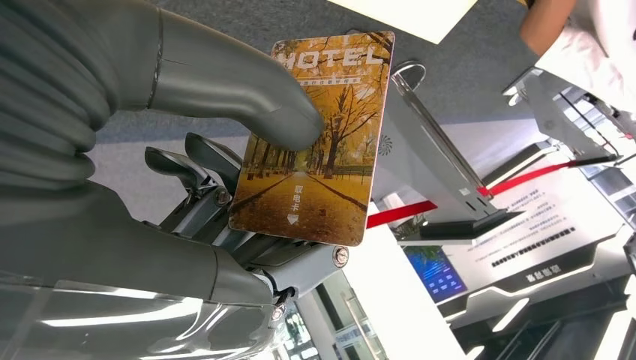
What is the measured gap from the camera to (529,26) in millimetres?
817

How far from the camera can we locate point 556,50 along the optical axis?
0.82 meters

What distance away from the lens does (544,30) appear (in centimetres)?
79.7

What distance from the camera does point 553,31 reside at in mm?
793
